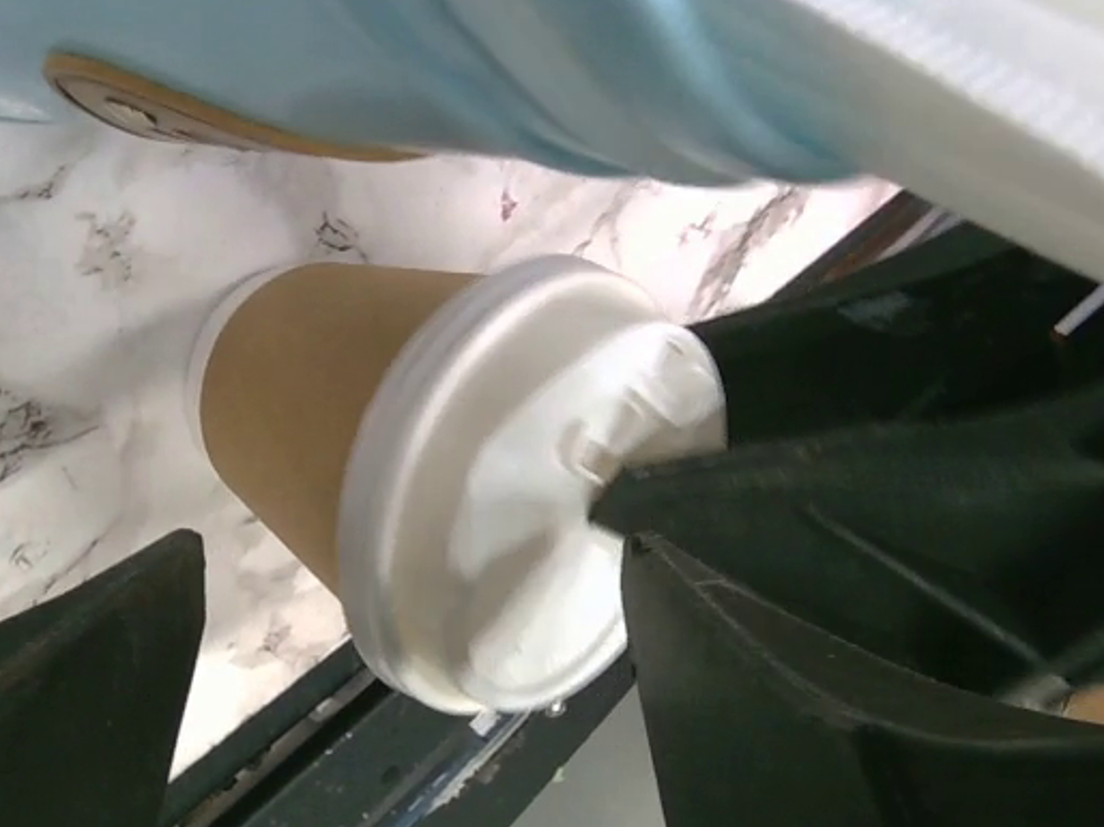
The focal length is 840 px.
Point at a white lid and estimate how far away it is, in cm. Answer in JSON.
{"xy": [550, 376], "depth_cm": 14.1}
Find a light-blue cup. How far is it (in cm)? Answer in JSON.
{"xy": [512, 48], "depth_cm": 5.0}
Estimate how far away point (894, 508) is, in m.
0.147
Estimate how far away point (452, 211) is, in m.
0.251
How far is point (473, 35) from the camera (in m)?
0.050
